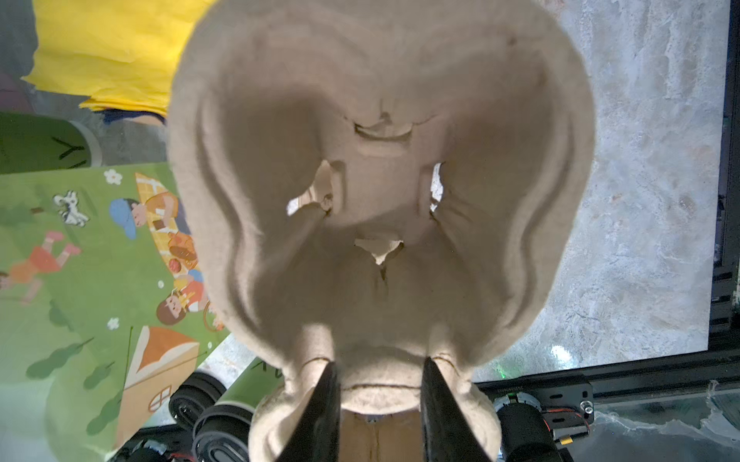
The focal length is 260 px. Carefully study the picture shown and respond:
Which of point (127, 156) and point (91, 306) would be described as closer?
point (91, 306)

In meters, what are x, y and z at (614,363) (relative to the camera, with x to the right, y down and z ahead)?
(0.309, 0.165, 0.338)

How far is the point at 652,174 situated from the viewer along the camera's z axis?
275 mm

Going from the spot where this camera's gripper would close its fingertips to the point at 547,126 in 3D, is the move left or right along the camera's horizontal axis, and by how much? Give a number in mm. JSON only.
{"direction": "right", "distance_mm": 40}

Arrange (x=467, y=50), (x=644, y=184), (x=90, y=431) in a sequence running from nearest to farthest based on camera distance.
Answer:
(x=467, y=50), (x=90, y=431), (x=644, y=184)

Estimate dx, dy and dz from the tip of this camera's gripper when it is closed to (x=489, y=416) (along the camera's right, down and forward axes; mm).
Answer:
(67, 55, 60)

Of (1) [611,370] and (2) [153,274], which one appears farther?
(1) [611,370]

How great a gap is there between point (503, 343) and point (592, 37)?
0.311 meters

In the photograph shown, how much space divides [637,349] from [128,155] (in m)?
0.682

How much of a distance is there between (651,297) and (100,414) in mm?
560

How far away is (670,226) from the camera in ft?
0.942

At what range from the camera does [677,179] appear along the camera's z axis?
27.4 cm

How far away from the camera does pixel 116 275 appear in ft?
0.772

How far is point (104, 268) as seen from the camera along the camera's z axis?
0.746ft

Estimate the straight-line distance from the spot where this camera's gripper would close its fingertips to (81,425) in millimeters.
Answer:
258

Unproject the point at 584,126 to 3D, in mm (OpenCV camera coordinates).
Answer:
(48, -22, 60)

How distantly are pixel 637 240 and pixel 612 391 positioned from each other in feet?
0.655

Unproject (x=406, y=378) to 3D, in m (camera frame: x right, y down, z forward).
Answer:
(0.010, 0.047, 0.087)

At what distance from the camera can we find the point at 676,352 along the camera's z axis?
326 millimetres

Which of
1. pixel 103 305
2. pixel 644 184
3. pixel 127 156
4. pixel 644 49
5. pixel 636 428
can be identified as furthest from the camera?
pixel 636 428

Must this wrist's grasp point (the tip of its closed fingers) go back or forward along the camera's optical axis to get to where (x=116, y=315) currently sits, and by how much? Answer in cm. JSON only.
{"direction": "forward", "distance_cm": 13.5}

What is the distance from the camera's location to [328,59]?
2.26 inches

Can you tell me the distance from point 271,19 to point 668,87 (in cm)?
37.9

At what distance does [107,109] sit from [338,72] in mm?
307

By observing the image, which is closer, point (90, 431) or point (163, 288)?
point (90, 431)

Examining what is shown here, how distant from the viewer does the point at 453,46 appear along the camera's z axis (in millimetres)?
55

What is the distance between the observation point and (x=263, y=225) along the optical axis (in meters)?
0.071
